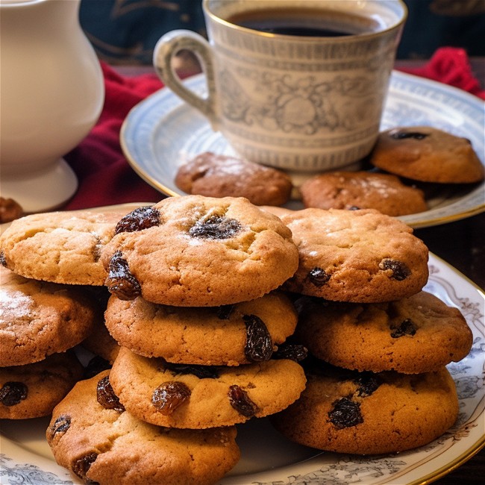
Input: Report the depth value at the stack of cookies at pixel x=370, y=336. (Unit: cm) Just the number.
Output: 38.0
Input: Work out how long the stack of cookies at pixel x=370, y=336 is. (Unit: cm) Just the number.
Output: 8.8
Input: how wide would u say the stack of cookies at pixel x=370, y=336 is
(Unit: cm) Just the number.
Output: 6.0
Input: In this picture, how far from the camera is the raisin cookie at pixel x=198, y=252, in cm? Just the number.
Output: 36.5
